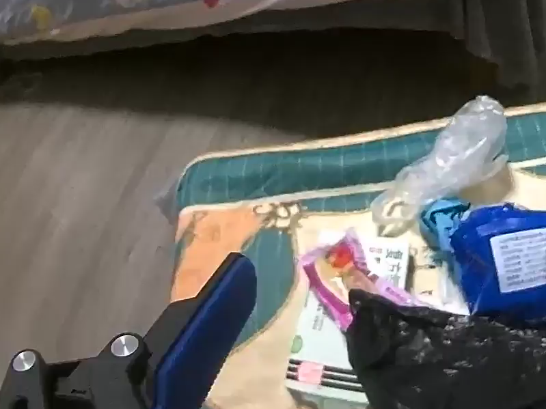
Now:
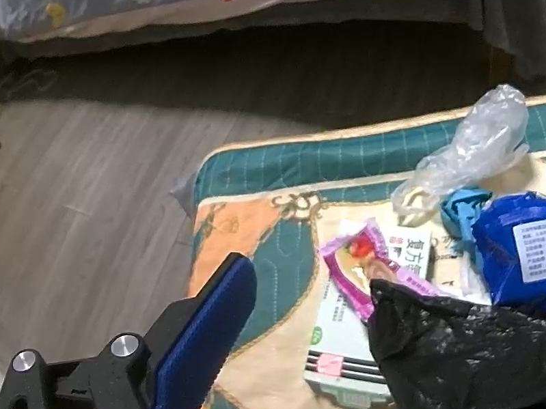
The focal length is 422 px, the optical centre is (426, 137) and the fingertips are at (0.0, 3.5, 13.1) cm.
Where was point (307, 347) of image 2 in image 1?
[288, 355]
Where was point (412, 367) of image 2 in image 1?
[390, 376]
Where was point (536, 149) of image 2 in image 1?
[515, 160]
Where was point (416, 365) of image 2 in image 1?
[395, 374]
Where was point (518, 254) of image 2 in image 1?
[495, 265]
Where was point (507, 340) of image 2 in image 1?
[485, 350]
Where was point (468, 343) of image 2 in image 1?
[446, 353]
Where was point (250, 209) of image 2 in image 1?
[232, 217]
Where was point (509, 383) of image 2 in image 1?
[486, 392]
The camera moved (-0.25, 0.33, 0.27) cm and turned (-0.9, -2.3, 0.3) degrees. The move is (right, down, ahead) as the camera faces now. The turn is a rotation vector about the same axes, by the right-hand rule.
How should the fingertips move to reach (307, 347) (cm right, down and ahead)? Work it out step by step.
Match in image 1: (288, 355)
Lens distortion: too large to triangulate
Depth ≈ 26.6 cm
Right of the camera ≈ -8.6 cm
Down from the camera ≈ 15.0 cm
Offset = (right, down, depth) − fingertips = (-8.6, 15.0, 26.6) − (0.0, 3.5, 13.1) = (-8.6, 11.5, 13.5) cm
Between the fingers? no
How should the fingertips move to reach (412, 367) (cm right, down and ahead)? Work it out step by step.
Match in image 1: (390, 376)
Lens distortion: too large to triangulate
Depth ≈ 17.2 cm
Right of the camera ≈ -0.7 cm
Down from the camera ≈ 10.5 cm
Offset = (right, down, depth) − fingertips = (-0.7, 10.5, 17.2) − (0.0, 3.5, 13.1) = (-0.7, 7.0, 4.1) cm
Between the fingers? no
